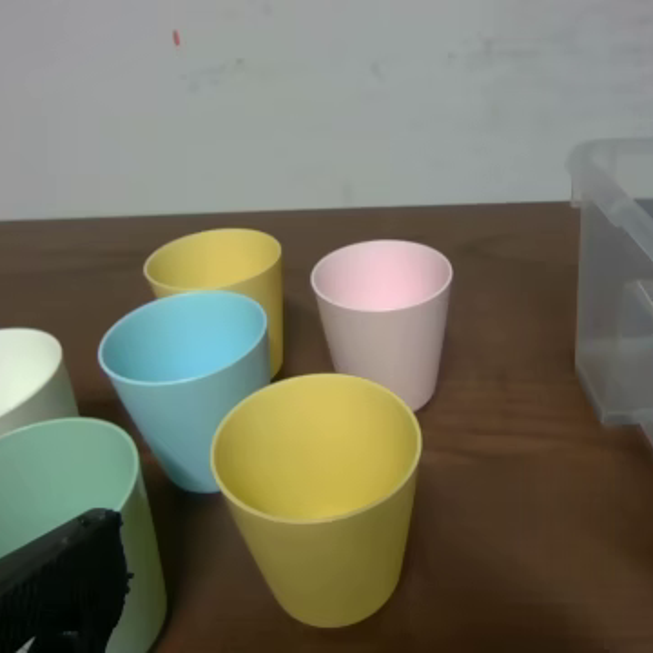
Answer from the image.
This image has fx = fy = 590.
Operator: How much does the wrist need to advance for the fingertips to be even with the yellow cup at column 320, row 438? Use a full sentence.
Robot: The fingertips would draw even with the yellow cup at column 320, row 438 after a forward move of 135 mm.
Operator: What lateral correction lines the TCP up with the yellow cup at column 320, row 438? Use a full sentence.
Robot: Relative to the jaws, the side-to-side position of the yellow cup at column 320, row 438 is 31 mm left.
Operator: Sideways, where's the green cup at column 57, row 470 compared to the fingertips? Use a full sentence.
Robot: The arm's lateral step to align the jaws with the green cup at column 57, row 470 is 133 mm left.
Operator: What's the depth to the green cup at column 57, row 470? Use a full sentence.
Robot: In camera coordinates, the green cup at column 57, row 470 has a depth of 233 mm.
